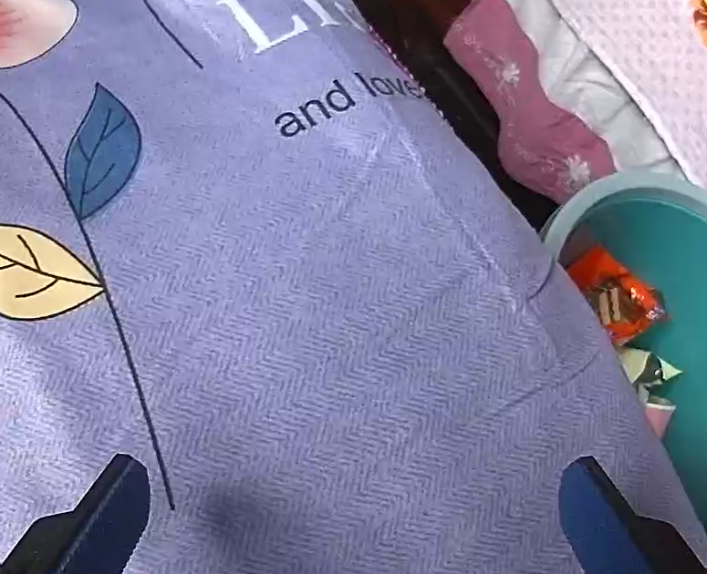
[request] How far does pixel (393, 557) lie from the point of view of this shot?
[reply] The distance from the camera to pixel (393, 557) is 13.4 cm.
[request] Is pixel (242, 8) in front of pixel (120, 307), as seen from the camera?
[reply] No.
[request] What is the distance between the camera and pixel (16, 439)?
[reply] Looking through the camera, pixel (16, 439) is about 12.6 cm away.
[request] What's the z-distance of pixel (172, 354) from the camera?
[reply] Pixel (172, 354) lies at roughly 14.7 cm from the camera.
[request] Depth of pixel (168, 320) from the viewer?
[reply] Pixel (168, 320) sits 15.1 cm from the camera.
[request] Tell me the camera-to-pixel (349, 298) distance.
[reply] In camera coordinates, pixel (349, 298) has a depth of 16.6 cm.
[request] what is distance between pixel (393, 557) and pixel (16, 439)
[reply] The Euclidean distance from pixel (393, 557) to pixel (16, 439) measures 10.5 cm.
